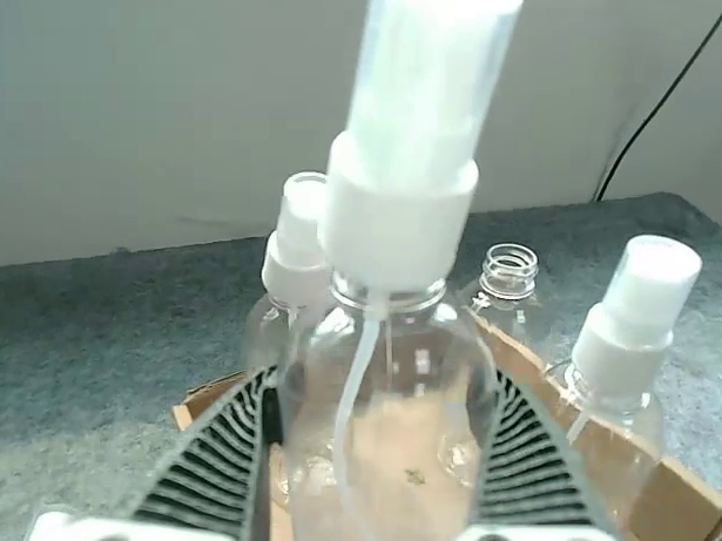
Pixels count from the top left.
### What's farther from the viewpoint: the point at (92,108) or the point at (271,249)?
The point at (92,108), I'd say.

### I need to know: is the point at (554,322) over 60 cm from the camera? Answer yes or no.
No

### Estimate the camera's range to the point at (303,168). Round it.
41 cm or so.

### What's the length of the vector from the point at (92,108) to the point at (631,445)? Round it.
Roughly 35 cm.

